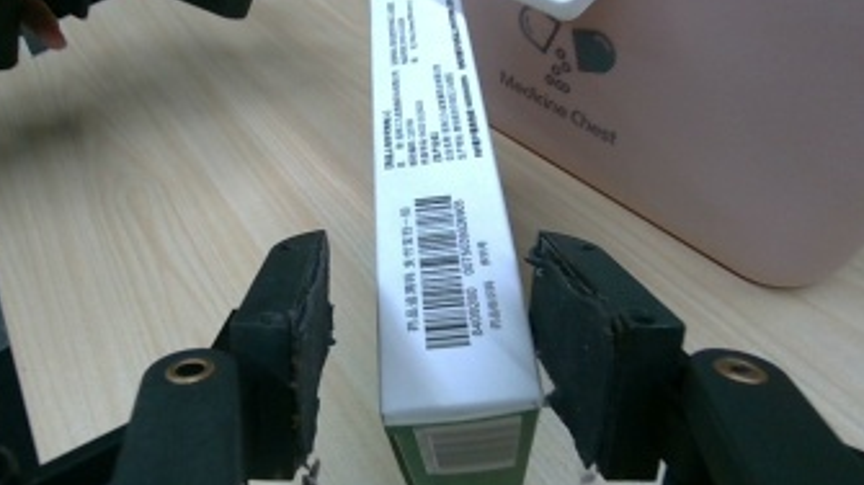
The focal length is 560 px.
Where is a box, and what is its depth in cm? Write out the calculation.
Location: (439, 189)
Endpoints: (377, 263), (512, 244)
Size in pixels = √((512 − 377)² + (263 − 244)²) = 136 px
Actual size ≈ 2.8 cm
Distance = focal length × actual size / size in pixels = 560 × 2.8 / 136 = 11.5 cm
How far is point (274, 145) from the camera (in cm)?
27.9
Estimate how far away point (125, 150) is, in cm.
29.4
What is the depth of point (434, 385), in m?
0.099
